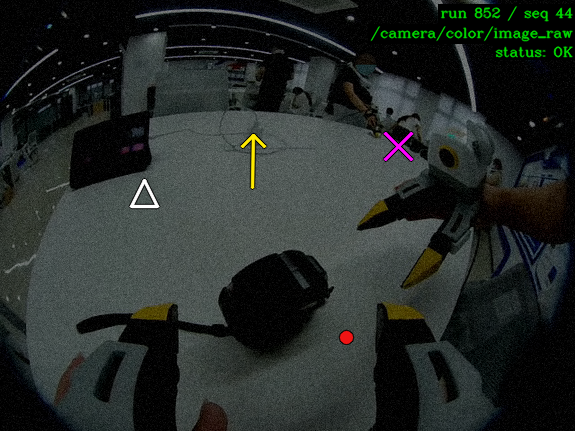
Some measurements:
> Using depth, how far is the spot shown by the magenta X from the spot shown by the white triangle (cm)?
about 164.7 centimeters
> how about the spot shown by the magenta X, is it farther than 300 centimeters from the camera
no
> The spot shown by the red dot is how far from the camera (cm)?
about 16.6 centimeters
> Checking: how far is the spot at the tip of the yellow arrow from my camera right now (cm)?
about 48.6 centimeters
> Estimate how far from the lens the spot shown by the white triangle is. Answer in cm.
about 27.6 centimeters
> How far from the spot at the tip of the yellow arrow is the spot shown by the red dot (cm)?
about 50.2 centimeters
